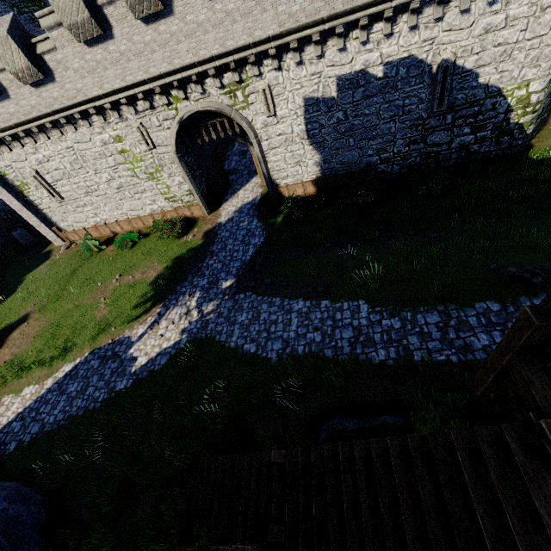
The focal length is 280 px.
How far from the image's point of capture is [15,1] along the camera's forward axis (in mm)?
21203

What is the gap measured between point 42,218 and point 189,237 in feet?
40.0

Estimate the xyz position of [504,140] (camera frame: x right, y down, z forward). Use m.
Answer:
(12.65, -7.45, 15.24)

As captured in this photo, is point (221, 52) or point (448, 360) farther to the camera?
point (221, 52)

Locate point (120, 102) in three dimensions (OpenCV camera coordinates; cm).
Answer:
(-827, -923, 1466)

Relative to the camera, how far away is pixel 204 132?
16203 millimetres

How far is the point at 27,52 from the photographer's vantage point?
41.4 feet

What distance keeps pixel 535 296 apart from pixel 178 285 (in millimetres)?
15308

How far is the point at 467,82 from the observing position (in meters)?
13.3

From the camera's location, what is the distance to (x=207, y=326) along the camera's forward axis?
13.3 metres

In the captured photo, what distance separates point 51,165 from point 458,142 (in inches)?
975

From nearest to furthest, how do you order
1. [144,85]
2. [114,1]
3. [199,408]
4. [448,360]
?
[448,360] < [199,408] < [114,1] < [144,85]

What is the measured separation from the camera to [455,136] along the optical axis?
1520 centimetres

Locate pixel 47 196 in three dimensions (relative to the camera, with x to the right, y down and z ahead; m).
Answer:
(-16.14, -5.58, 19.53)

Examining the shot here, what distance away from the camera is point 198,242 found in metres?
18.1

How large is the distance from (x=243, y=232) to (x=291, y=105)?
7475 millimetres

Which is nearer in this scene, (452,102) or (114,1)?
(114,1)

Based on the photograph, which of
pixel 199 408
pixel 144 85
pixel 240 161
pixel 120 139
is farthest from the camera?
pixel 240 161

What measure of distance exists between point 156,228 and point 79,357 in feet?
29.0

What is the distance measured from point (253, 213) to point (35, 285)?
53.4ft

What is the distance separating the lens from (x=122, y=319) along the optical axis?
15.2 meters

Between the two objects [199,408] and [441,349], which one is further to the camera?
[199,408]

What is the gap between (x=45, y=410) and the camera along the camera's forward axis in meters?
12.7
